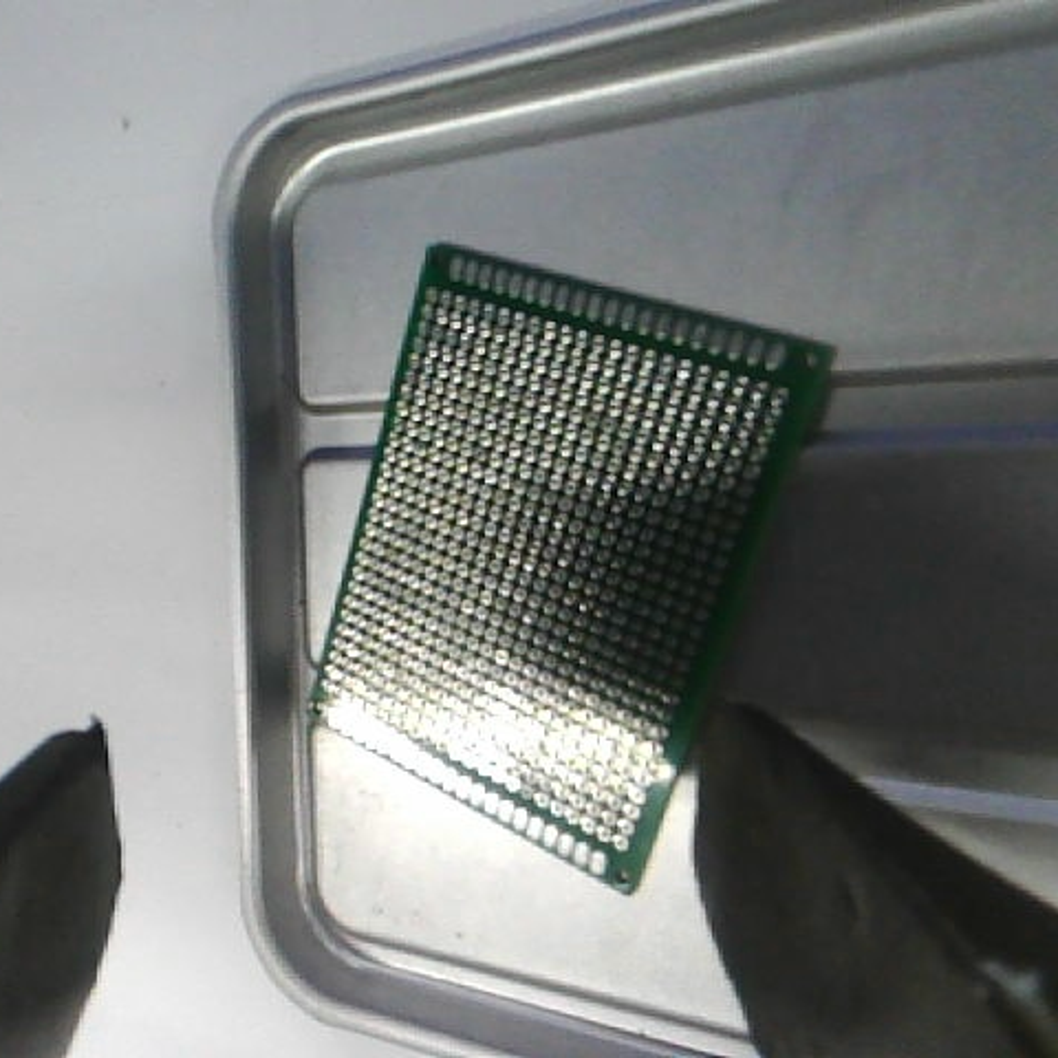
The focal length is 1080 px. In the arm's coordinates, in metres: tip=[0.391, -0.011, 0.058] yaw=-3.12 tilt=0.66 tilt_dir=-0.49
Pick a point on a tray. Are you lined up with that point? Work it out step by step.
Tray: pixel (847, 175)
Where the gripper would land if lowered straight down: (588, 703)
Error right in the image ≈ 0.036 m
Error up in the image ≈ 0.070 m
Image right, in the arm's axes = (cos(yaw), sin(yaw)) = (cos(-3.12), sin(-3.12)) = (-1.000, -0.022)
Image up, in the arm's axes = (-sin(yaw), cos(yaw)) = (0.022, -1.000)
Move = error right · image right + error up · image up = 0.036 · (-1.000, -0.022) + 0.070 · (0.022, -1.000) = (-0.034, -0.071) m
New position = tip + move = (0.391, -0.011) + (-0.034, -0.071) = (0.357, -0.082) m
Length of the move = √((-0.034)² + (-0.071)²) = 0.079 m
Lined up (within 0.02 m)? 0.079 ≥ 0.02, so no
